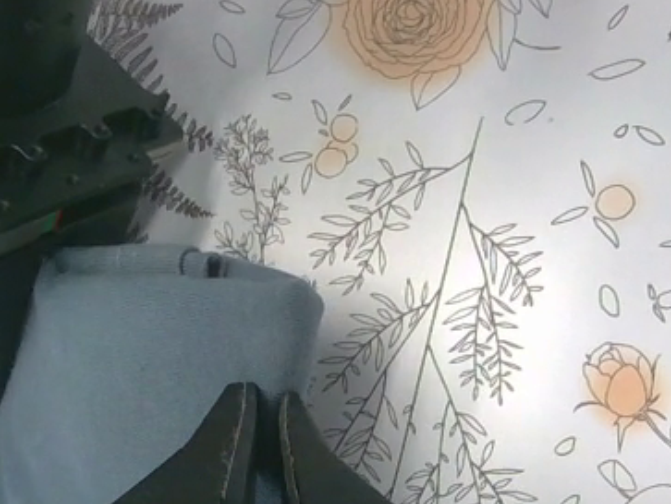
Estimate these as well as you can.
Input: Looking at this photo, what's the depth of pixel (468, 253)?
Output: About 0.203 metres.
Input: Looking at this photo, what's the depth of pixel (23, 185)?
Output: About 0.161 metres.
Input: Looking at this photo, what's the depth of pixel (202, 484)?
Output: About 0.090 metres.
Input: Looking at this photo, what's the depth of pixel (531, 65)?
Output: About 0.205 metres.
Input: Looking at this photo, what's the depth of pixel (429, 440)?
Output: About 0.200 metres.
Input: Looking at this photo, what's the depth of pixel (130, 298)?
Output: About 0.173 metres.
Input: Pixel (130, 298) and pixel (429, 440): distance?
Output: About 0.090 metres.
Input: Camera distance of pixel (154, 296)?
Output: About 0.170 metres.
